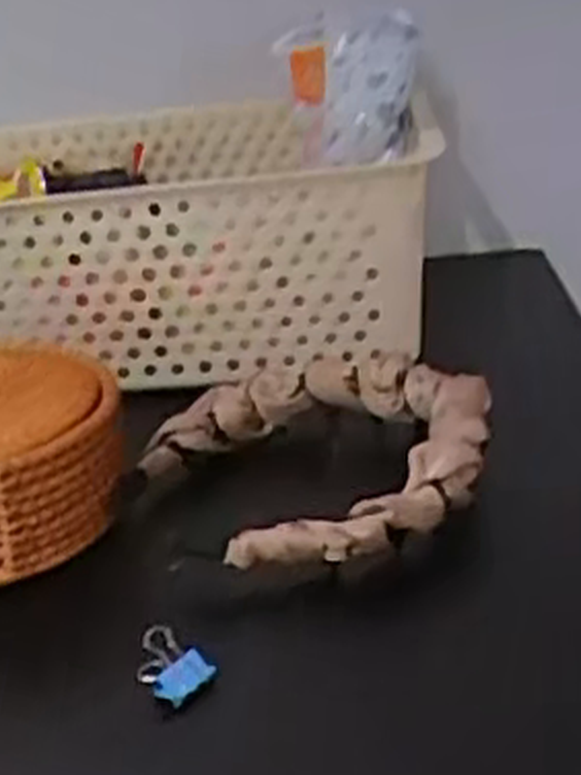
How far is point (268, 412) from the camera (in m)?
0.514
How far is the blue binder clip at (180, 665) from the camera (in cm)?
42.4
